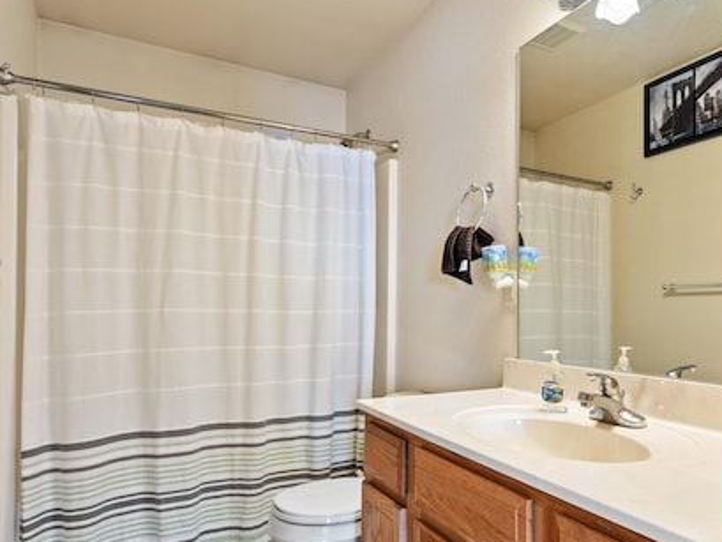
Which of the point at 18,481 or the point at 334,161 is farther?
the point at 334,161

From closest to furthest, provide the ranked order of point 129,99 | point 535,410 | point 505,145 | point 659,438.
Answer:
point 659,438, point 535,410, point 505,145, point 129,99

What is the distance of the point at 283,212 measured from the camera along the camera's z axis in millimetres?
2478

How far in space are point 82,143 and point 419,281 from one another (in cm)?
144

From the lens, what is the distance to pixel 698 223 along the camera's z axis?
115 centimetres

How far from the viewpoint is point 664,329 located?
1.21m

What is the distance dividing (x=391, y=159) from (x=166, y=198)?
3.37 feet

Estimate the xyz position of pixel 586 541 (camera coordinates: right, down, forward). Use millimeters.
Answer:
(351, 420, 726)

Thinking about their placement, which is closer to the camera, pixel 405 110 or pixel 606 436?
pixel 606 436

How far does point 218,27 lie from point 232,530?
7.53ft

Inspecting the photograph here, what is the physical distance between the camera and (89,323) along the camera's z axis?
7.10 ft

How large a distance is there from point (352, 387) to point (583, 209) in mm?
1459

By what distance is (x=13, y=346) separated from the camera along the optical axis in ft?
6.87

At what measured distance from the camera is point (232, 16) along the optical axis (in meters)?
2.52

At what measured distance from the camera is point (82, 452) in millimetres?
2104

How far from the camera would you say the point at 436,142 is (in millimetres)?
2216

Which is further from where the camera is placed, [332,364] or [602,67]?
[332,364]

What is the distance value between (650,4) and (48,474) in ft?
8.26

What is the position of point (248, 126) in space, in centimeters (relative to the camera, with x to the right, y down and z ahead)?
(-58, -77, 298)

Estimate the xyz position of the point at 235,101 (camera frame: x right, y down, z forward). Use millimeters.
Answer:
(-640, -892, 2957)

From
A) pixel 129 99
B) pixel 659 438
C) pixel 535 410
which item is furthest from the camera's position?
pixel 129 99

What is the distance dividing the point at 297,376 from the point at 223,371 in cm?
32

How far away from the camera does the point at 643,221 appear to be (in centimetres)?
130
